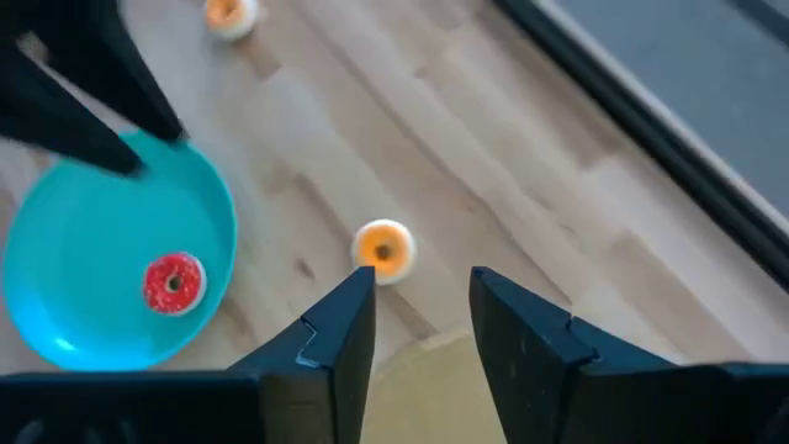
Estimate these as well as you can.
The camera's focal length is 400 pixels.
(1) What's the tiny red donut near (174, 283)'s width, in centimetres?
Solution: about 5.0 cm
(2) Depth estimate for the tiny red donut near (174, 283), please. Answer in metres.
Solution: about 0.320 m
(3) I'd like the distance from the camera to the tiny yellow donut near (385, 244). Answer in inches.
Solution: about 12.5 in
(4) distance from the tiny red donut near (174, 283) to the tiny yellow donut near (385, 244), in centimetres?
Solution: about 17.2 cm
